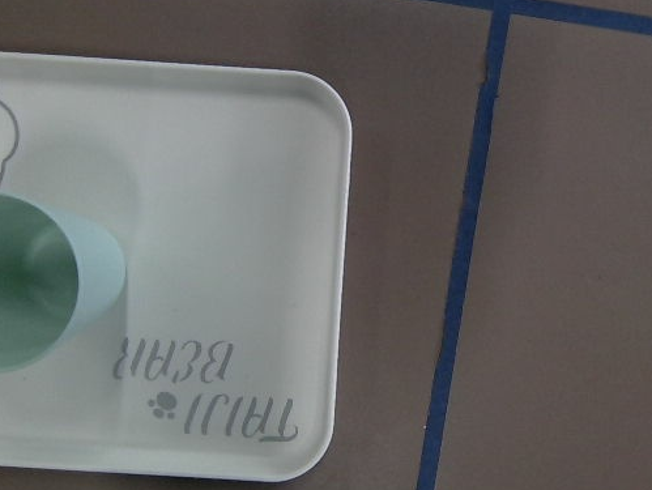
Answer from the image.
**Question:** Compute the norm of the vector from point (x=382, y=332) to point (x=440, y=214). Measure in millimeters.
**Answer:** Roughly 74mm.

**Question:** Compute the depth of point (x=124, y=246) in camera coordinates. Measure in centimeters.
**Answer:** Roughly 33.7cm.

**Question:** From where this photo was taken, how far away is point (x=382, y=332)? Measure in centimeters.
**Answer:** Roughly 33.7cm.

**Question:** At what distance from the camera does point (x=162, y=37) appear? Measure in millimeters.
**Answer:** Roughly 335mm.

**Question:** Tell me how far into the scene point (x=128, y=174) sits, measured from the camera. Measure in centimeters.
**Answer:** Roughly 33.7cm.

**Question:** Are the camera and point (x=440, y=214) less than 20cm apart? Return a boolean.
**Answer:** False

